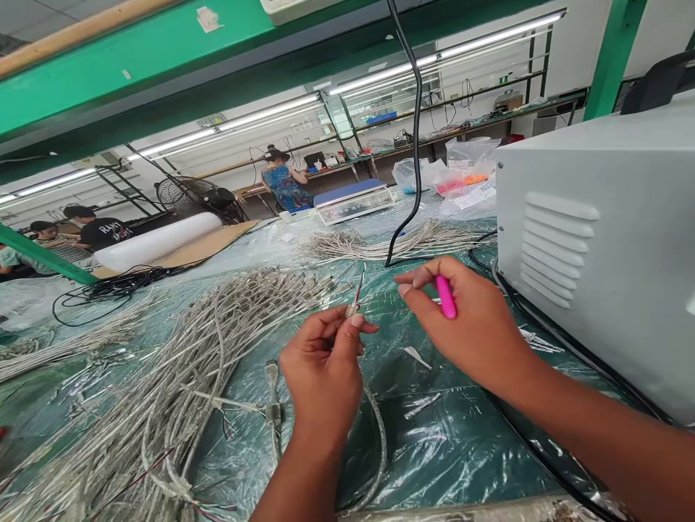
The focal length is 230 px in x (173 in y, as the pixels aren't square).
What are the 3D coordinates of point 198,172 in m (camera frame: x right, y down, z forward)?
(-2.043, -1.628, 3.404)

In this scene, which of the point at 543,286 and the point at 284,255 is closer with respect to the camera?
the point at 543,286

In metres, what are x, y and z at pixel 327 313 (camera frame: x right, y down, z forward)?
(-0.017, 0.064, 0.209)

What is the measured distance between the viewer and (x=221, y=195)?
1.459 metres

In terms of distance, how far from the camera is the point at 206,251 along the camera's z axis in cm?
104.2

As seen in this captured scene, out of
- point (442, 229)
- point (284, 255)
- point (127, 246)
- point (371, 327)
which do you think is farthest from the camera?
point (127, 246)

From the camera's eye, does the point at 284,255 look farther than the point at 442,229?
Yes

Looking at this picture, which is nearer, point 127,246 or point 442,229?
point 442,229

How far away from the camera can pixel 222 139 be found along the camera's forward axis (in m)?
3.048

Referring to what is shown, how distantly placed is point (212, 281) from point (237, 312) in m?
0.373

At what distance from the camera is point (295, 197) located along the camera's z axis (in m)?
2.629

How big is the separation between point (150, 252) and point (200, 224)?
28.0 cm

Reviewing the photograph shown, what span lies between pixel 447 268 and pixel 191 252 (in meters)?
1.172

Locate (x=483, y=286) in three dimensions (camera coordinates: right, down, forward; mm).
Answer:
(99, 25, 158)

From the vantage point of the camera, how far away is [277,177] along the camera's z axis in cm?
245.3

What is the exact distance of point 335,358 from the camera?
0.185 metres

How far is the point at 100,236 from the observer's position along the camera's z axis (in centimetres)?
311.5

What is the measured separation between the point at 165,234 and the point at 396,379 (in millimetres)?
1304

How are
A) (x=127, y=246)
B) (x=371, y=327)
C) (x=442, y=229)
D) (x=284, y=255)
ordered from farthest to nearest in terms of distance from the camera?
(x=127, y=246) > (x=284, y=255) > (x=442, y=229) > (x=371, y=327)

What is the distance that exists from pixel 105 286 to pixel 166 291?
452 millimetres

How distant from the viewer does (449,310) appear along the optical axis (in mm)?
157

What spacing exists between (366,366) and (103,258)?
4.202 ft

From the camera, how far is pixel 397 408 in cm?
23.2
